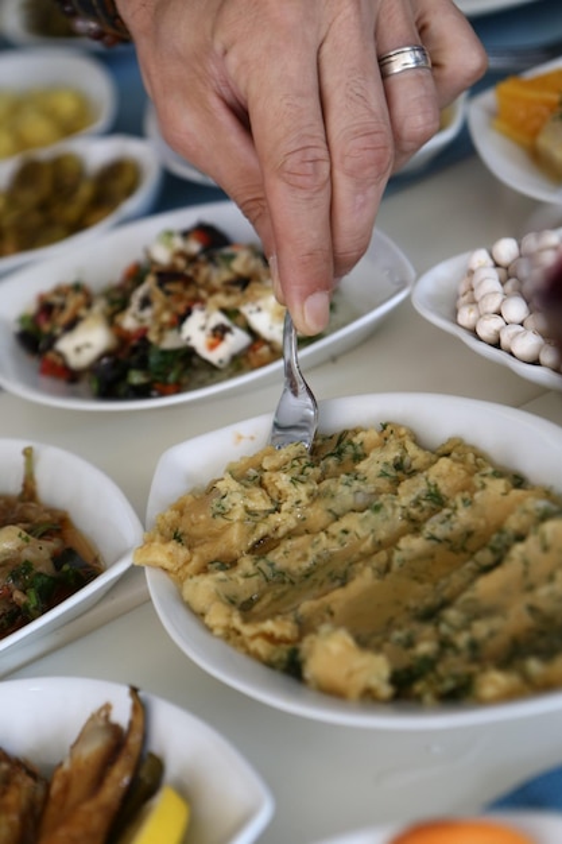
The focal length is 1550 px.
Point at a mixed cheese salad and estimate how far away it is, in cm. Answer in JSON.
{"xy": [161, 320], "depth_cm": 65.9}
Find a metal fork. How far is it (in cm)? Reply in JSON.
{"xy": [294, 398], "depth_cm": 56.6}
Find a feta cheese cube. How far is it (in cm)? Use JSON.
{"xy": [213, 336], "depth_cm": 63.7}
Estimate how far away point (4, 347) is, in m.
0.691
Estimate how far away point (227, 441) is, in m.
0.571
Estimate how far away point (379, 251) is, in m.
0.649
